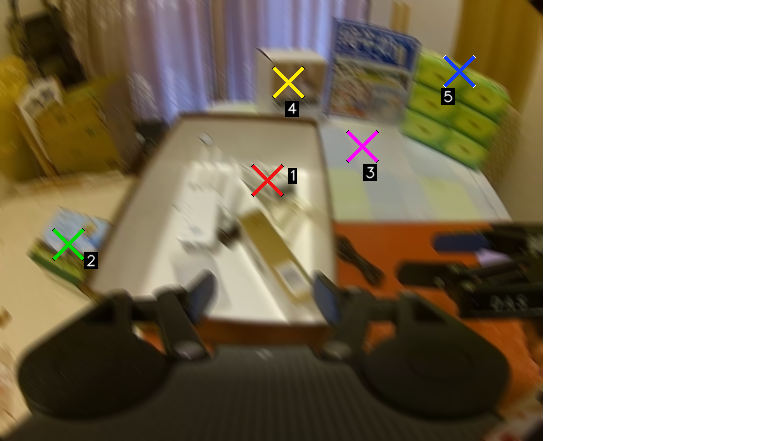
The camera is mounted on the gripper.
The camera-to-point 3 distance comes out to 56.6 cm.
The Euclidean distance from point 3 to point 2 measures 81.4 cm.
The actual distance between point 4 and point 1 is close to 26.6 cm.
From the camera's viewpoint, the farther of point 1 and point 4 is point 4.
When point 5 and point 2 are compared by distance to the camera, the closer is point 5.
